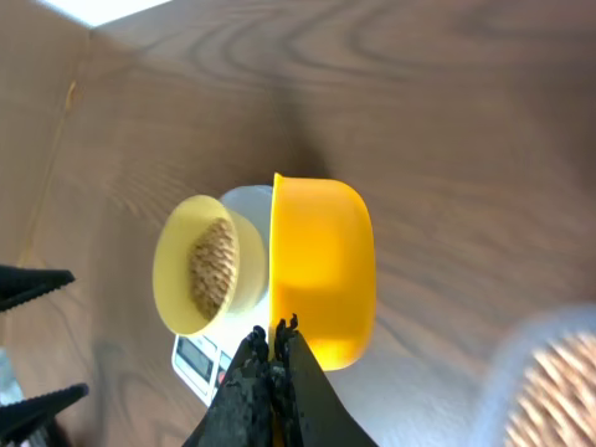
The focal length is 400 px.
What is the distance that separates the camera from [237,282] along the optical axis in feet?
0.98

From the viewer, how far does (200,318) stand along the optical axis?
36.2cm

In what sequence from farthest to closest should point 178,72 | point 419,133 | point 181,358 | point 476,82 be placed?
point 178,72 → point 181,358 → point 419,133 → point 476,82

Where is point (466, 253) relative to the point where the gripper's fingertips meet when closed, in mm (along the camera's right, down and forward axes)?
(120, -14, 184)

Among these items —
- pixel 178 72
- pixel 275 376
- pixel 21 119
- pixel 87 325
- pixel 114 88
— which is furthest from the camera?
pixel 21 119

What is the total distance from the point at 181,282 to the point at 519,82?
317 millimetres

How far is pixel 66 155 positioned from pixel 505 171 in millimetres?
892

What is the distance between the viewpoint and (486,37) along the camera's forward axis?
0.979 feet

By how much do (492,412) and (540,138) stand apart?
169 mm

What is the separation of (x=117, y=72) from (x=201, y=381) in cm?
62.8

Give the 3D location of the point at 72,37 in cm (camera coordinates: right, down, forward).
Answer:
(-53.1, -43.8, 89.6)

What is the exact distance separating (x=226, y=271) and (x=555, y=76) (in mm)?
277

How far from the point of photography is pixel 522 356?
7.38 inches

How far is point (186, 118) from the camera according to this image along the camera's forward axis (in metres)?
0.55

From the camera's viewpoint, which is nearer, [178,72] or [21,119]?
[178,72]

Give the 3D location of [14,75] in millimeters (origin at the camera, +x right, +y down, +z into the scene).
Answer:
(-629, -330, 831)

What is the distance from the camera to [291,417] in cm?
6.2

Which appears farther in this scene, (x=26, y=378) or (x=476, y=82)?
(x=26, y=378)

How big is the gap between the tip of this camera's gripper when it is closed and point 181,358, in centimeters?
37.0

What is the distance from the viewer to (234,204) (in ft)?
1.25

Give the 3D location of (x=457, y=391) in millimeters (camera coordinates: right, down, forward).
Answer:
(101, 107, 266)

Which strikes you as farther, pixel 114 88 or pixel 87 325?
pixel 114 88

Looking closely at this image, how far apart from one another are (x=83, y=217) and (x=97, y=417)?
358 mm

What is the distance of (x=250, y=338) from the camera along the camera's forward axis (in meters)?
0.09

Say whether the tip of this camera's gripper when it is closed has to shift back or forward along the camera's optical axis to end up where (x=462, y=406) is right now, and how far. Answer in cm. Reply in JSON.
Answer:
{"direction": "forward", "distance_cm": 16.8}

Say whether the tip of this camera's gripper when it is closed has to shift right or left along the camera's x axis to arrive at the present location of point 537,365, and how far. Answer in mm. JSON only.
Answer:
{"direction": "right", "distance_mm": 116}

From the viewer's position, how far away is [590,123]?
24.9cm
